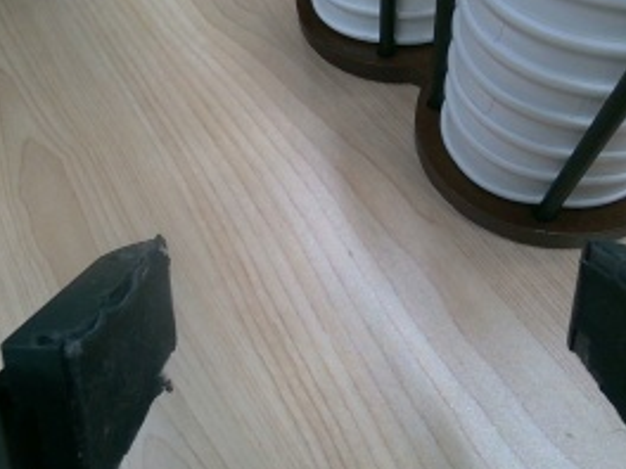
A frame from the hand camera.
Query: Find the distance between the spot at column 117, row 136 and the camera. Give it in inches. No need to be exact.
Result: 10 inches
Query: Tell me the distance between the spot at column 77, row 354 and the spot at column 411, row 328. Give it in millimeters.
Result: 135 millimeters
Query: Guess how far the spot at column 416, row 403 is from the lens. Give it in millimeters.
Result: 169 millimeters
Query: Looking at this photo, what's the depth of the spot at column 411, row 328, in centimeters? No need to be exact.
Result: 18 centimeters
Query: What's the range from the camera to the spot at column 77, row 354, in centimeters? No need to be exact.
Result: 6 centimeters
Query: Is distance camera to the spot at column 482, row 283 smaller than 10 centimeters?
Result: no
